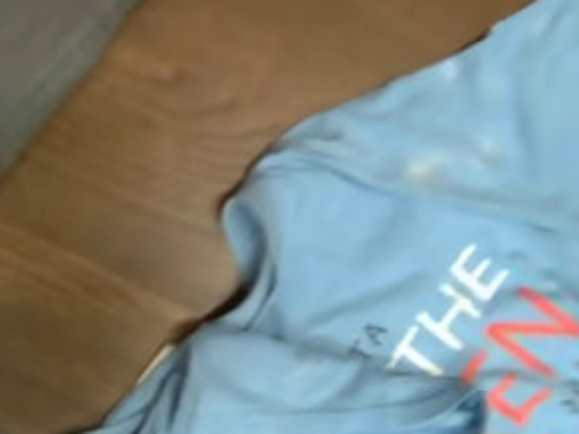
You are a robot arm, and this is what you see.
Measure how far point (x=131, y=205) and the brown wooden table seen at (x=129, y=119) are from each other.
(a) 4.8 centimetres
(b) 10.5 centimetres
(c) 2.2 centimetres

(a) 4.8 centimetres

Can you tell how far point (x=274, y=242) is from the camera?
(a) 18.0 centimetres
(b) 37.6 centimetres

(b) 37.6 centimetres

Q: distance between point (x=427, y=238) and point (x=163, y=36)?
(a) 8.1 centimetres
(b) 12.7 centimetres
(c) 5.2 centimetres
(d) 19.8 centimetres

(d) 19.8 centimetres

